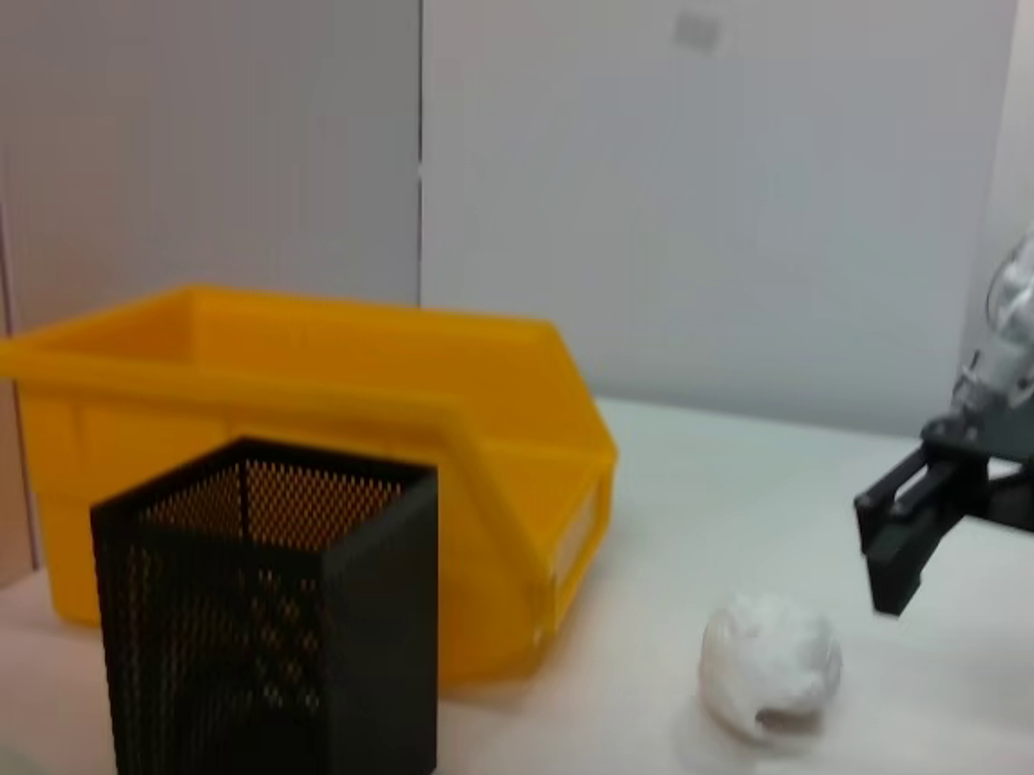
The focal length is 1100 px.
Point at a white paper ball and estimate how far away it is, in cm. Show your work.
Location: (770, 652)
Edges: (702, 642), (833, 694)
Apparent size = sqrt((833 - 702)^2 + (694 - 642)^2) = 141 px
Actual size ≈ 4.9 cm
Distance from the camera = focal length * actual size / apparent size = 1100 * 4.9 / 141 = 38.2 cm
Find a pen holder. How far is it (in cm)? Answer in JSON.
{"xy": [267, 574], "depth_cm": 28.3}
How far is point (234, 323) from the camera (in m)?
0.524
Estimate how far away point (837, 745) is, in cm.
40.1
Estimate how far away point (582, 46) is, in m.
0.778
